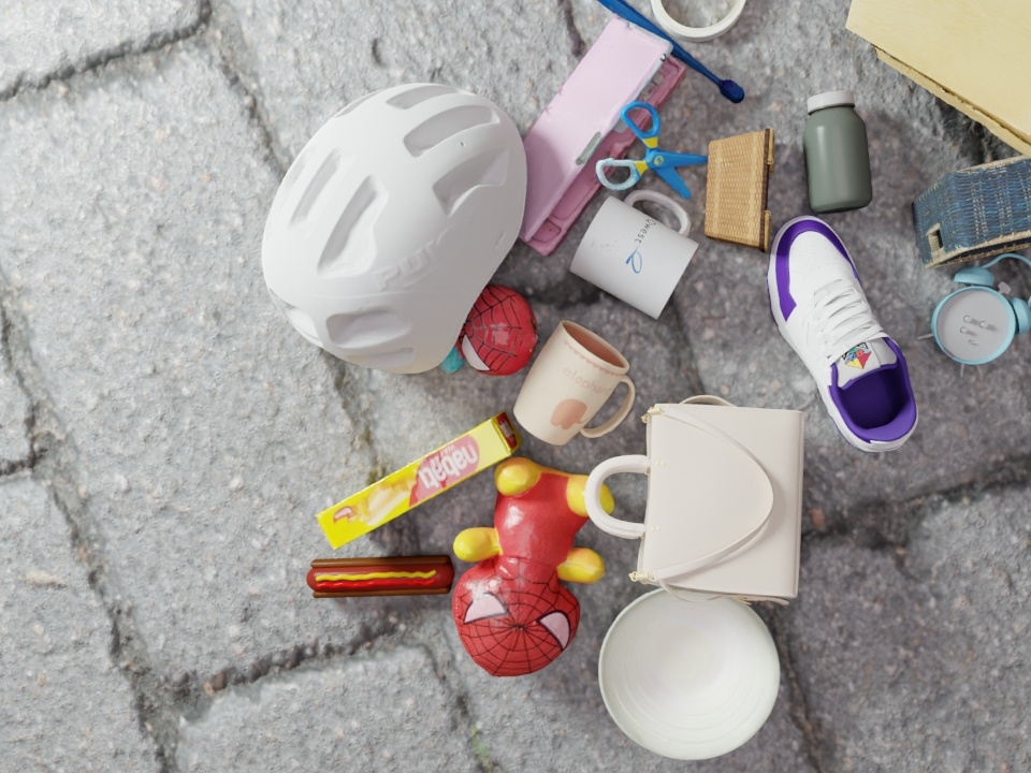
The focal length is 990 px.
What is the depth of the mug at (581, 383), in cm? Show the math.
Edges: (604, 339), (538, 439)
Real size: about 11.9 cm
Size in the image = sqrt((604 - 538)^2 + (439 - 339)^2) = 120 px
Distance from the camera = focal length * real size / size in the image = 990 * 11.9 / 120 = 98.2 cm
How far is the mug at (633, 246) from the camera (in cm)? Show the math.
Edges: (666, 195), (610, 294)
Real size: about 11.1 cm
Size in the image = sqrt((666 - 610)^2 + (294 - 195)^2) = 114 px
Distance from the camera = focal length * real size / size in the image = 990 * 11.1 / 114 = 96.4 cm
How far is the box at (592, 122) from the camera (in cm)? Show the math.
Edges: (667, 41), (521, 239)
Real size: about 23.8 cm
Size in the image = sqrt((667 - 521)^2 + (239 - 41)^2) = 246 px
Distance from the camera = focal length * real size / size in the image = 990 * 23.8 / 246 = 95.8 cm
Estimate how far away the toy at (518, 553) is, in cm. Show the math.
Edges: (524, 457), (524, 674)
Real size: about 21.5 cm
Size in the image = 674 - 457 = 217 px
Distance from the camera = focal length * real size / size in the image = 990 * 21.5 / 217 = 98.1 cm
